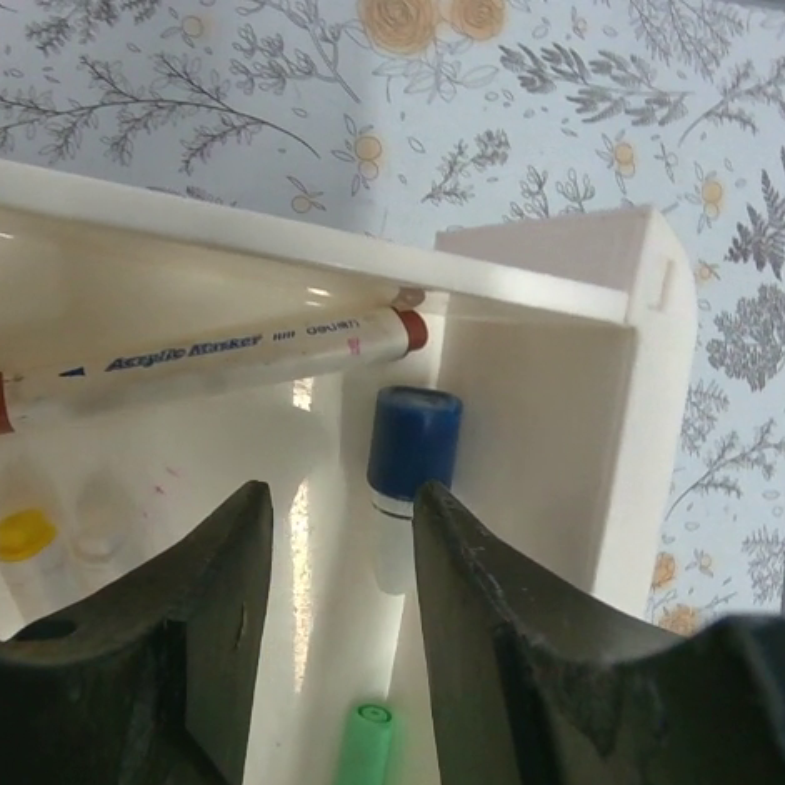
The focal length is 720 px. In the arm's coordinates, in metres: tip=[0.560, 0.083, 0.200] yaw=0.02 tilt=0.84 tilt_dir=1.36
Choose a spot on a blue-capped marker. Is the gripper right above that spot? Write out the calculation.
Blue-capped marker: pixel (419, 412)
Going straight down, the gripper lands at: (313, 475)
Gap right in the image ≈ 0.019 m
Gap up in the image ≈ 0.017 m
Image right, in the arm's axes = (cos(yaw), sin(yaw)) = (cos(0.02), sin(0.02)) = (1.000, 0.020)
Image up, in the arm's axes = (-sin(yaw), cos(yaw)) = (-0.020, 1.000)
Move = gap right × image right + gap up × image up = 0.019 × (1.000, 0.020) + 0.017 × (-0.020, 1.000) = (0.019, 0.017) m
Target = tip + move = (0.560, 0.083) + (0.019, 0.017) = (0.579, 0.100) m
Length of the move = √(0.019² + 0.017²) = 0.025 m
Lined up (within 0.02 m)? 0.025 ≥ 0.02, so no
